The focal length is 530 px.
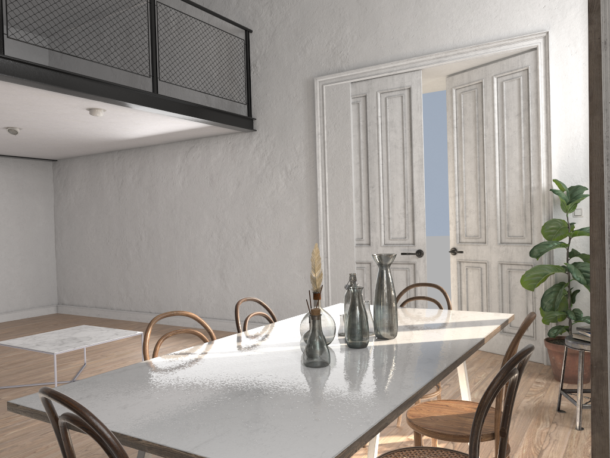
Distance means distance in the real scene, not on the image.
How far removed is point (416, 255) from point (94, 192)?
514 cm

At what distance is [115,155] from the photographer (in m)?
7.73

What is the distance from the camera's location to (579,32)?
4.49 meters

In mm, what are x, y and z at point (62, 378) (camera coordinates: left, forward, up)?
(2163, 4707, -1294)

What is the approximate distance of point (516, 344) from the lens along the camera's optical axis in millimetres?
2034

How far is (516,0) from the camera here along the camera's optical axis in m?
4.75

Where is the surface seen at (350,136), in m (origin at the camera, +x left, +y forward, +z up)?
(-0.49, 5.67, 1.04)

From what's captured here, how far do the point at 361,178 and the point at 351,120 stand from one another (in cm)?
64

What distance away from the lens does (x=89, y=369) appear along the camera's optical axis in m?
5.01

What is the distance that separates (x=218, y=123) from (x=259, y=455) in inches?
196

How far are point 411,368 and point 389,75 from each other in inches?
164

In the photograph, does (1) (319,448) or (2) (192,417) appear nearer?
(1) (319,448)

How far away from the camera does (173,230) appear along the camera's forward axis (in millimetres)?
7140

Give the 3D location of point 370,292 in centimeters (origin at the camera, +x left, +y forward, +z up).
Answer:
(-70, 564, -63)

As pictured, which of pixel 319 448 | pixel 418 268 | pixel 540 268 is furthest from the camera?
pixel 418 268

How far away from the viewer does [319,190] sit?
5.86 m

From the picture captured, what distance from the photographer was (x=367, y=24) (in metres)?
5.53

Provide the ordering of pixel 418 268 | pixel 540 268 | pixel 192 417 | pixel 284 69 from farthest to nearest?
pixel 284 69 > pixel 418 268 > pixel 540 268 > pixel 192 417

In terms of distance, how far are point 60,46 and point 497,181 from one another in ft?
23.1

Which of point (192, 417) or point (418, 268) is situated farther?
point (418, 268)

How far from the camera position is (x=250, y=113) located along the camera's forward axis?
6281 mm

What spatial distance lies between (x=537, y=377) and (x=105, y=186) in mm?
6312
